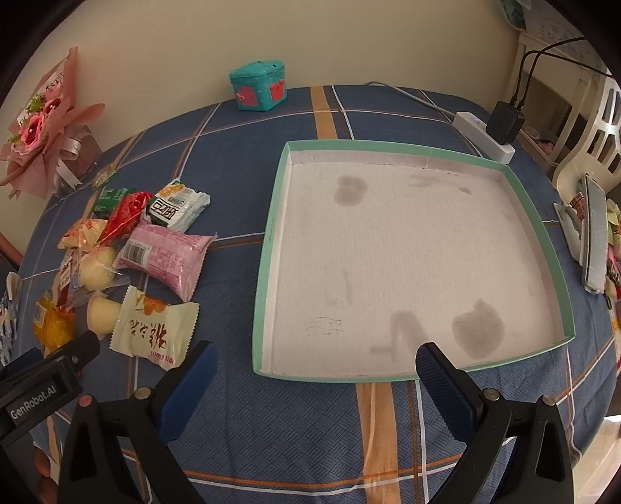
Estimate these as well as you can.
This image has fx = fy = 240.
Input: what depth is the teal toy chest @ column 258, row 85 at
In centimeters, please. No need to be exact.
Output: Depth: 29 cm.
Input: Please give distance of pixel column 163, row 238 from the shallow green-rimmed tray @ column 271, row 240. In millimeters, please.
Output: They're about 100 mm apart.
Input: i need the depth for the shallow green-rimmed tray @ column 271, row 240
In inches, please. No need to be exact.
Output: About 7 in.
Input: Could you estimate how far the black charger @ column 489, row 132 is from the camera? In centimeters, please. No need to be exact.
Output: 25 cm.
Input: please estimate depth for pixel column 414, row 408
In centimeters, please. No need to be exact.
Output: The camera is 14 cm from pixel column 414, row 408.
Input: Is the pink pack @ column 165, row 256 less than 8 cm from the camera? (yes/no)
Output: no
